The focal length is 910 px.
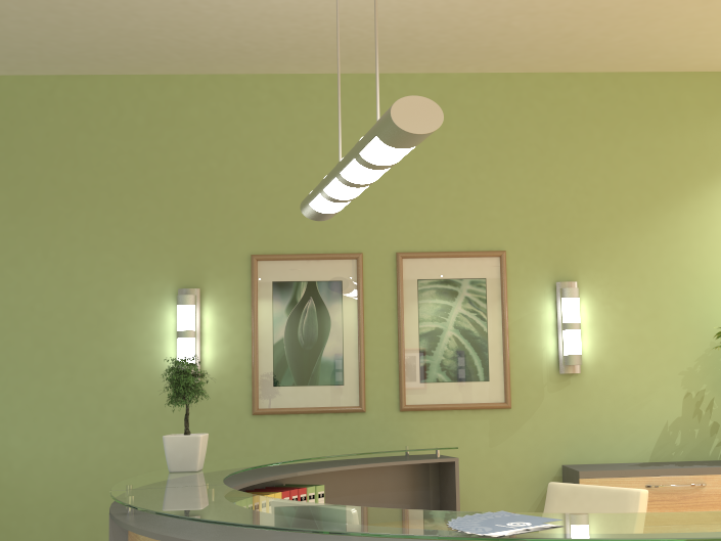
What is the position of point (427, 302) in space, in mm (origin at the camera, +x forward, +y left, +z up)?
(5700, -426, -200)

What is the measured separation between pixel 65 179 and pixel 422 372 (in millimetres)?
2540

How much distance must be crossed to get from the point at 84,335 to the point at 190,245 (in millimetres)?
850

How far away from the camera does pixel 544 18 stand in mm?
5054

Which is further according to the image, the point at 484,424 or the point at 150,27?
the point at 484,424

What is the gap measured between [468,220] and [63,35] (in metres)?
2.61

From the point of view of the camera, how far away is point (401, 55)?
5600 mm

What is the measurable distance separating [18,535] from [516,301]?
3353mm

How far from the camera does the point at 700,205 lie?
578 centimetres

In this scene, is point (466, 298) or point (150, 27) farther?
point (466, 298)

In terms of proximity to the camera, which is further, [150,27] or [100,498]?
[100,498]

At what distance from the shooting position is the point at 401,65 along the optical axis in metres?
5.77

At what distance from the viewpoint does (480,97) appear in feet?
19.3

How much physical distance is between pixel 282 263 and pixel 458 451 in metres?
1.61

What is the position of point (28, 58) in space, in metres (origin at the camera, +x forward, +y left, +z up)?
(5.63, 1.99, 1.27)

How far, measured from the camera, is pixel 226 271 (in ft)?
18.8

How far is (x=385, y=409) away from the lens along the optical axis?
5.62 metres

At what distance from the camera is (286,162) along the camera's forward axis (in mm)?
5828

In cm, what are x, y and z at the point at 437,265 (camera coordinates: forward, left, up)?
(573, -49, 3)

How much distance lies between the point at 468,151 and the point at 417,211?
511 millimetres

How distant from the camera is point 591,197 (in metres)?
5.79
